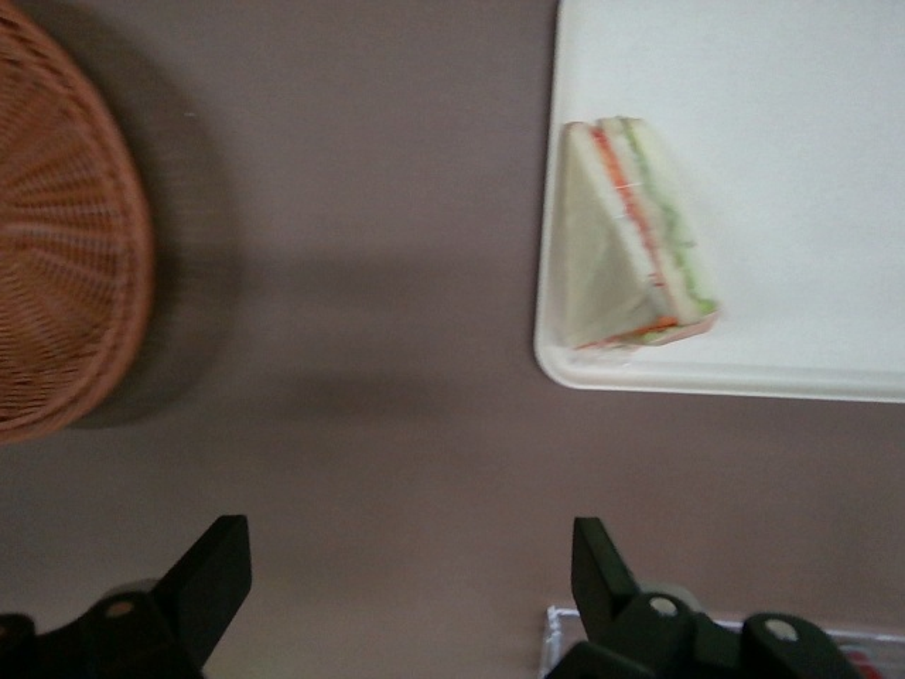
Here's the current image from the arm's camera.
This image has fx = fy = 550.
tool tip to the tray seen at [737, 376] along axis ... 21.9 cm.
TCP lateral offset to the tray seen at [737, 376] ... Right: 20.9 cm.
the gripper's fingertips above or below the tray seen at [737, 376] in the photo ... Below.
